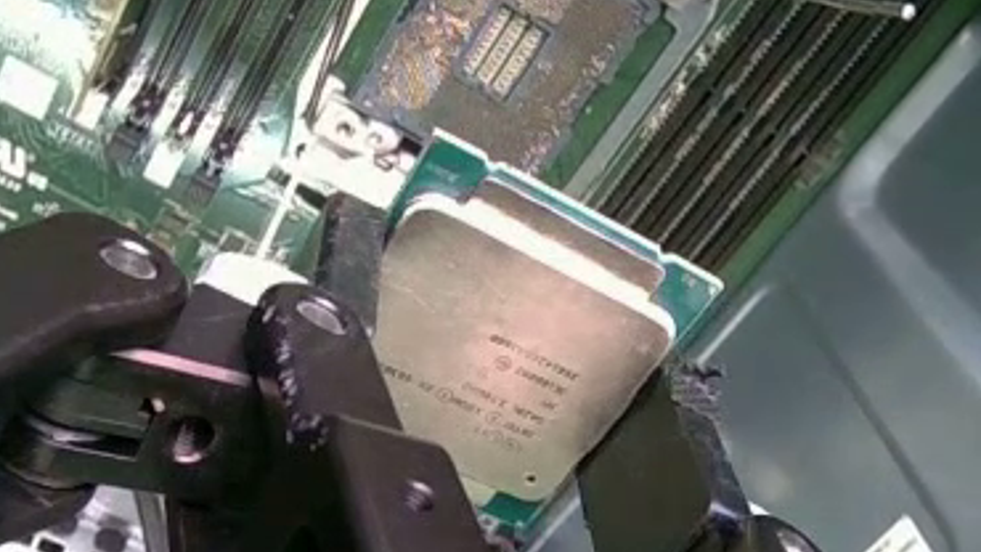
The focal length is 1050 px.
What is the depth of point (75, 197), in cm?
27.2
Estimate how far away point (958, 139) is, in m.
0.242
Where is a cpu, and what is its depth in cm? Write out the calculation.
Location: (528, 330)
Endpoints: (380, 263), (623, 410)
Apparent size = sqrt((623 - 380)**2 + (410 - 263)**2) = 284 px
Real size ~ 4.2 cm
Depth = focal length * real size / apparent size = 1050 * 4.2 / 284 = 15.5 cm
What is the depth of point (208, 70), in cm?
25.1
